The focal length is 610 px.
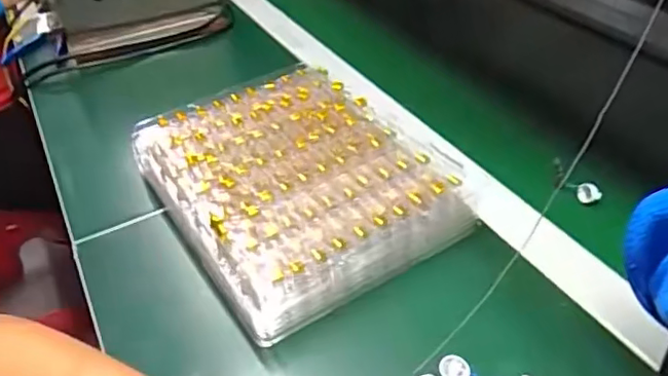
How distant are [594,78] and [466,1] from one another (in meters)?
0.506

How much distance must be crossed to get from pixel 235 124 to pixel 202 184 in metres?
0.085

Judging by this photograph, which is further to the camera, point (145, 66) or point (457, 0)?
point (457, 0)

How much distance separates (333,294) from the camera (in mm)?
421

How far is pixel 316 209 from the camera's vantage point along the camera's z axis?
456mm

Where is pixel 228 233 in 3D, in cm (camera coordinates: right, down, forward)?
(-7.6, 3.3, 44.2)

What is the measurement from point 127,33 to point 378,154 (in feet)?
1.681

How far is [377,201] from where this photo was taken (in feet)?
1.505

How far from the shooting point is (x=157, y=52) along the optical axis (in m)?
0.844

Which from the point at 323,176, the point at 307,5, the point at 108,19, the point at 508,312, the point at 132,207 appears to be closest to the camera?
the point at 508,312

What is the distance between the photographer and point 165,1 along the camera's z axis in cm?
84.1

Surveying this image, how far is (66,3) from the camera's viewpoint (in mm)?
825

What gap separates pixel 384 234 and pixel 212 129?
0.677 ft

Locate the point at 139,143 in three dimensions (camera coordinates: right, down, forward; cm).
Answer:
(-17.6, -4.0, 55.3)

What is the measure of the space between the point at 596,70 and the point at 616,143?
0.116 metres

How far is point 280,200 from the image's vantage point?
0.469 meters

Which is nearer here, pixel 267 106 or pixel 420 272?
pixel 420 272

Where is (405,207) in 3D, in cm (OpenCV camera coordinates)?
(5.3, 1.4, 45.1)

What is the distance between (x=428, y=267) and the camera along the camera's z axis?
451mm

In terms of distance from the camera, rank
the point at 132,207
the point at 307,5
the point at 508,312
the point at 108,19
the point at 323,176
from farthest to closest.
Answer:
the point at 307,5
the point at 108,19
the point at 132,207
the point at 323,176
the point at 508,312

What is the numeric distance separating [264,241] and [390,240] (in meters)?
0.089

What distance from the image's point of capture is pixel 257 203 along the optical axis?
468mm

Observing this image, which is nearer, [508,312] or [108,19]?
[508,312]
